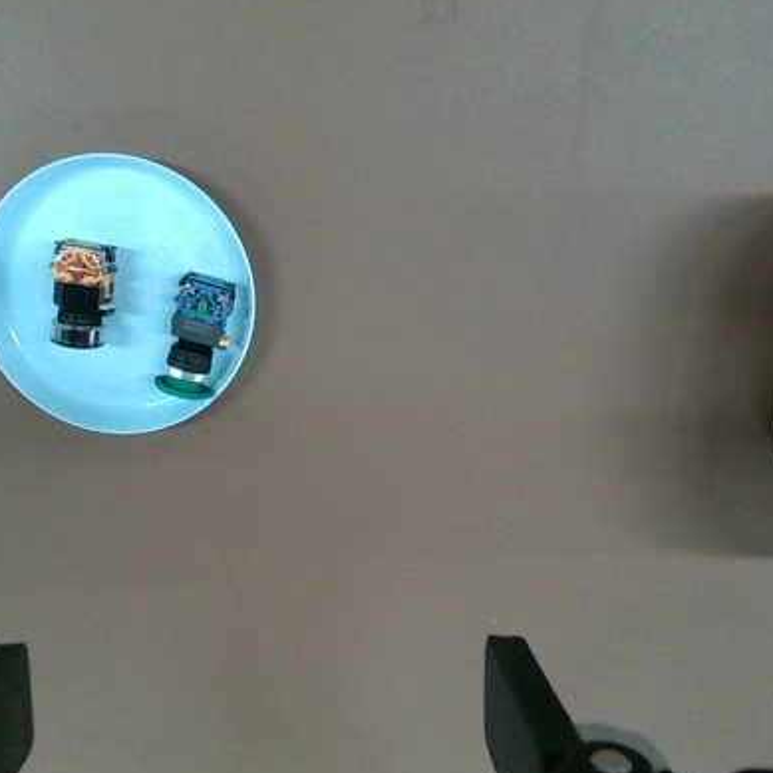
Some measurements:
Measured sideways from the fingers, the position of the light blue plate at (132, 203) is 10.7 cm to the left.
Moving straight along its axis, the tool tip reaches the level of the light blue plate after 34.6 cm.
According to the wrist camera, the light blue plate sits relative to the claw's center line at 13.7 cm up.
